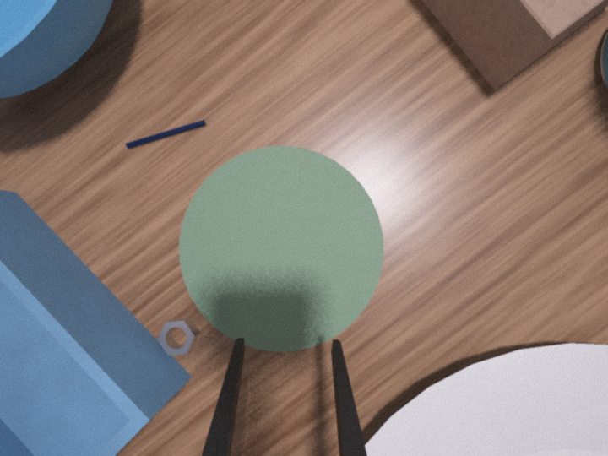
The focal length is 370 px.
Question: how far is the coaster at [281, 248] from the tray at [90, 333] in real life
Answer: They're about 9.0 cm apart.

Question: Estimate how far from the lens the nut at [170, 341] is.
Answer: I'd say 18.5 cm.

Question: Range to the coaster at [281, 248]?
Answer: About 18.5 cm.

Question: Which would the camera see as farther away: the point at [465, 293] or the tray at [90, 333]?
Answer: That's the point at [465, 293].

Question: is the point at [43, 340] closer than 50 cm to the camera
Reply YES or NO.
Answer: YES

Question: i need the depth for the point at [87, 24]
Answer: It's roughly 15.6 cm from the lens.

